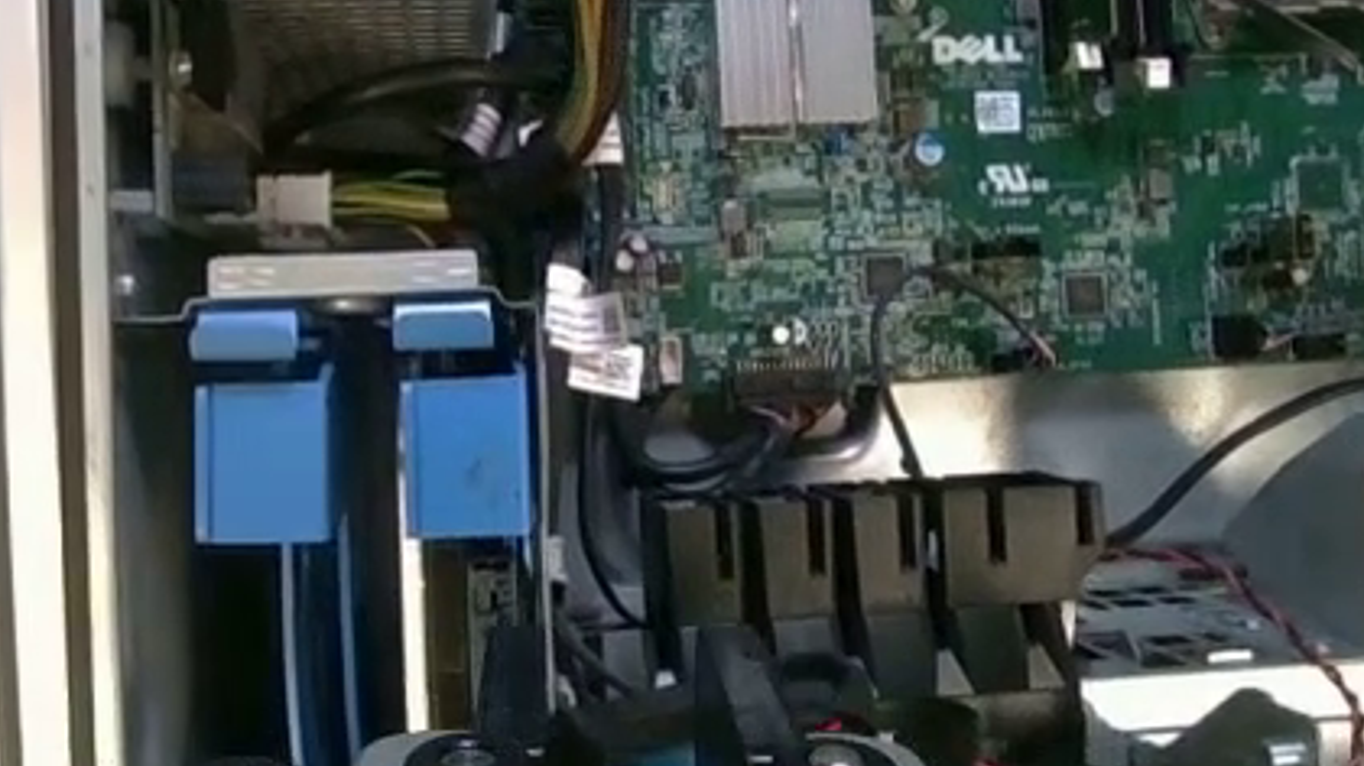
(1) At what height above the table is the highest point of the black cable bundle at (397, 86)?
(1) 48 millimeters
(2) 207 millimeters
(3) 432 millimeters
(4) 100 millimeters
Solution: 4
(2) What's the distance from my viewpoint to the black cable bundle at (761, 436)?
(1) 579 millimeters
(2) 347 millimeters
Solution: 2
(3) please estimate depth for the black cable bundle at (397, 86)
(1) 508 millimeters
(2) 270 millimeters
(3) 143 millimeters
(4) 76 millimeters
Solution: 2
